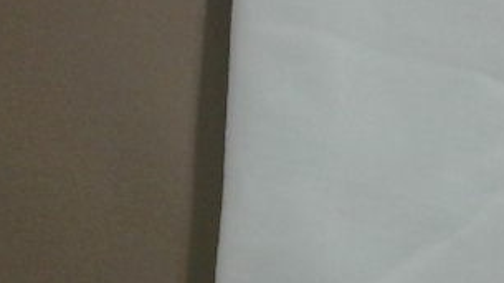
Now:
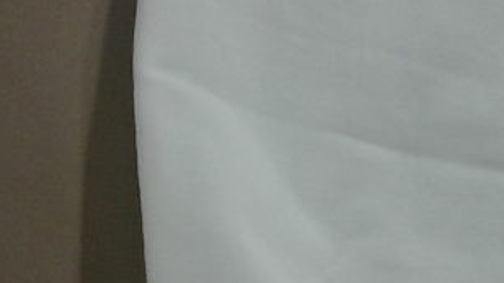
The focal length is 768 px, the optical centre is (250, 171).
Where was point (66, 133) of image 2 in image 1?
[172, 81]
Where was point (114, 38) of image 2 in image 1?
out of view
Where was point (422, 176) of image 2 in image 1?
out of view
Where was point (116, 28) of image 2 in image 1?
out of view
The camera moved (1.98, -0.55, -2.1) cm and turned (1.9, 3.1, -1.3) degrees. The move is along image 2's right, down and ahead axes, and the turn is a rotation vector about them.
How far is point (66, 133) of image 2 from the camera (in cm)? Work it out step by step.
Same point in image 1: (172, 81)
Lens distortion: small
With the camera's turn undone = (172, 81) rotated by (-1.9, -3.1, 1.3) degrees = (132, 104)
Parallax in x = 132 - 66 = 66 px
Pixels from centre = 132 - 250 = -118 px
Depth = (focal length · move right - pixels from centre · move ahead) / parallax = (768 · 1.98 - (-118) · (-2.1)) / 66 = (1520.64 - 247.8) / 66 = 1272.84 / 66 = 19.3 cm
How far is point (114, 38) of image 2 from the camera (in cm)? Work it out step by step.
Same point in image 1: out of view, so can't triangulate
Depth by eye ≈ 20.4 cm
